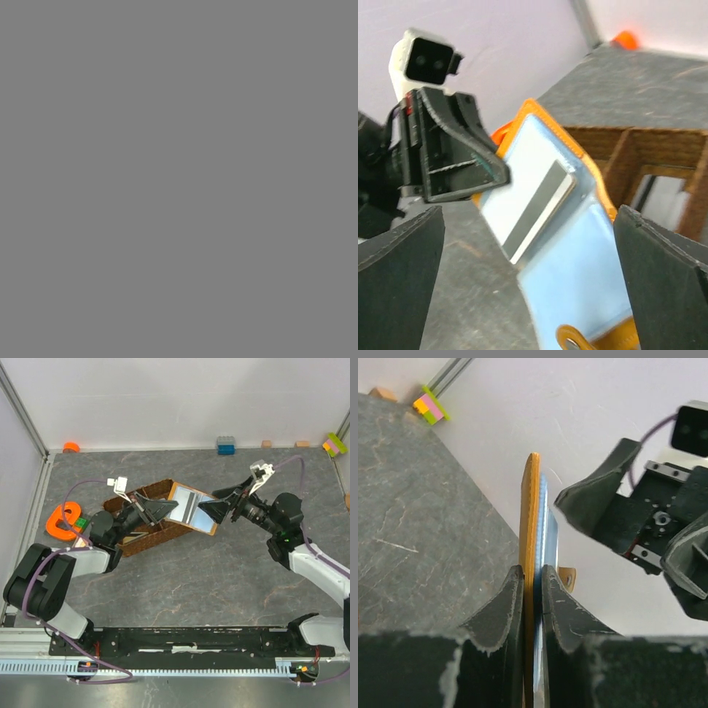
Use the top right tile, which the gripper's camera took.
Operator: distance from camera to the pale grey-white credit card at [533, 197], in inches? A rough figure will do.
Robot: About 8 inches
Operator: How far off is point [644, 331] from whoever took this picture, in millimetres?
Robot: About 110 millimetres
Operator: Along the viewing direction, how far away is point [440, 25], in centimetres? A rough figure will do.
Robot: About 69 centimetres
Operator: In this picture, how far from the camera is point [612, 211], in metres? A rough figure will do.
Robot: About 0.17 metres
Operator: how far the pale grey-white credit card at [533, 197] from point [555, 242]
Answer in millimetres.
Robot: About 33 millimetres
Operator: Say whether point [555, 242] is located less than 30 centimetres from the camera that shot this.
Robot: Yes
